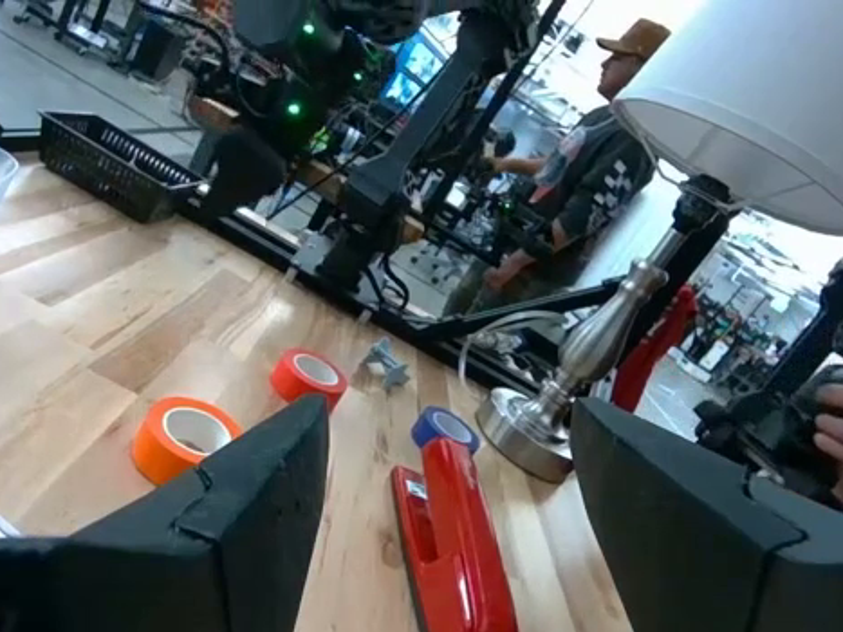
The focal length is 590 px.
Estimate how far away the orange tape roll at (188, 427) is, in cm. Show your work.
True span ≈ 5.9 cm
Edge pixels: (135, 462), (215, 406)
Span in the image = √((215 − 135)² + (462 − 406)²) = 98 px
Distance = focal length × true span ÷ span in the image = 590 × 5.9 ÷ 98 = 35.5 cm
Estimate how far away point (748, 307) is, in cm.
415.2
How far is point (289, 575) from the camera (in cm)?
8.3
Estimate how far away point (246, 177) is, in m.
0.479
